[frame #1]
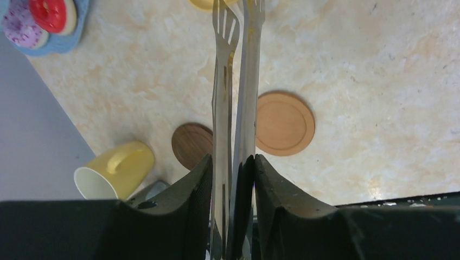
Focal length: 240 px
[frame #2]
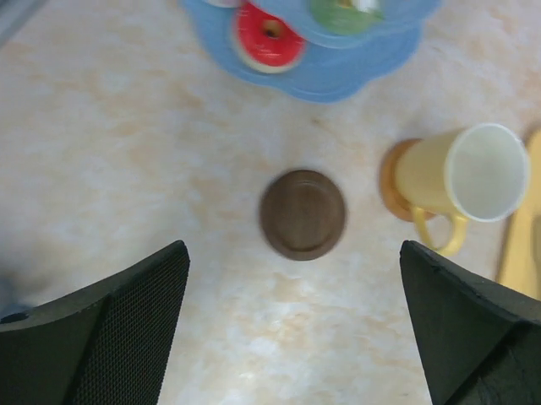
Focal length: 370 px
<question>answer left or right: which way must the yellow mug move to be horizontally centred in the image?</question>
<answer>left</answer>
